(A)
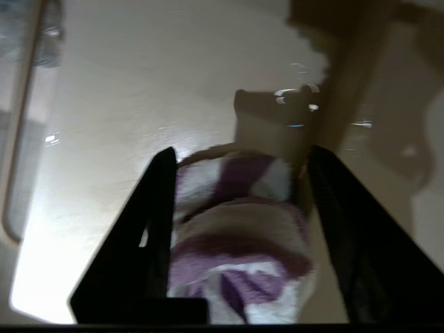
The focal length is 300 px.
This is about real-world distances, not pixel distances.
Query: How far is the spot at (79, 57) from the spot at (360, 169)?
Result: approx. 25.3 centimeters
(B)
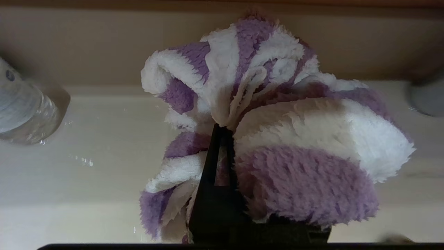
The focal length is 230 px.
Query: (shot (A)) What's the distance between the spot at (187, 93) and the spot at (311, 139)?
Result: approx. 11.1 centimeters
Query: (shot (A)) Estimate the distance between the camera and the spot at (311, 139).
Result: approx. 25.0 centimeters
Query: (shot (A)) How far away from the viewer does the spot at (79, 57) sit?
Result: approx. 25.9 centimeters
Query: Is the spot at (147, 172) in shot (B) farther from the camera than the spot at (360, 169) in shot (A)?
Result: yes
